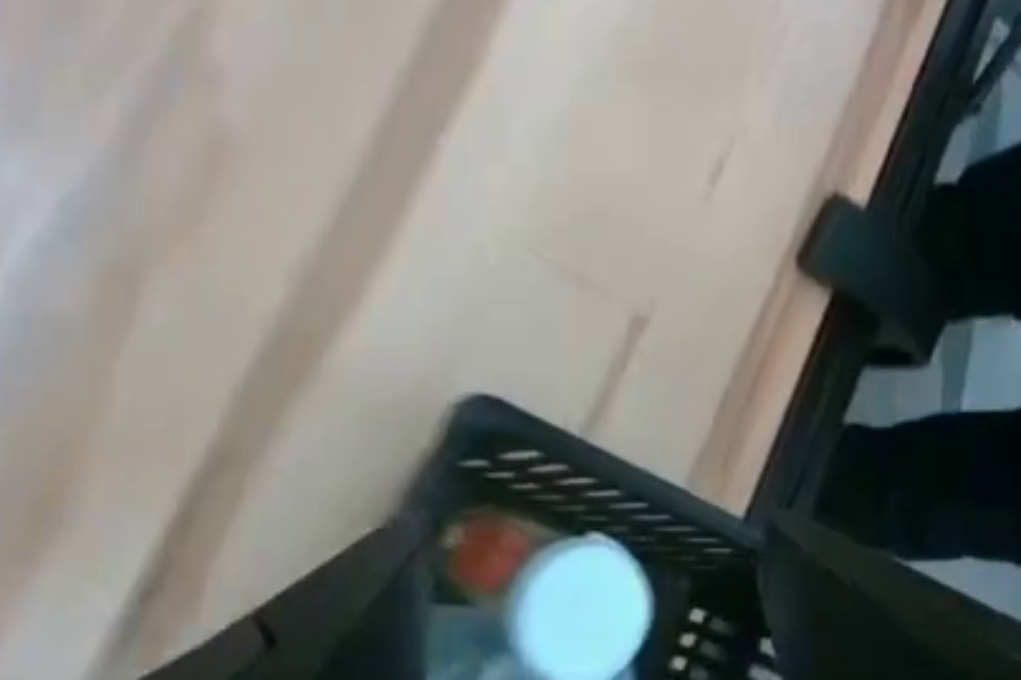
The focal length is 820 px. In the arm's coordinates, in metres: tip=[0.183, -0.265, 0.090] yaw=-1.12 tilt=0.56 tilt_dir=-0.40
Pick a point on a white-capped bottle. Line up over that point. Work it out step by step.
White-capped bottle: at (579, 613)
Spot straight below the gripper: (399, 486)
Error right in the image ~ 0.020 m
Error up in the image ~ -0.021 m
Image right, in the arm's axes = (cos(yaw), sin(yaw)) = (cos(-1.12), sin(-1.12)) = (0.436, -0.900)
Image up, in the arm's axes = (-sin(yaw), cos(yaw)) = (0.900, 0.436)
Move = error right * image right + error up * image up = 0.020 * (0.436, -0.900) + (-0.021) * (0.900, 0.436) = (-0.010, -0.027) m
Goal = tip + move = (0.183, -0.265) + (-0.010, -0.027) = (0.173, -0.292) m
Length of the move = sqrt((-0.010)**2 + (-0.027)**2) = 0.029 m
Lined up to begin with (within 0.02 m)? 0.029 >= 0.02, so no
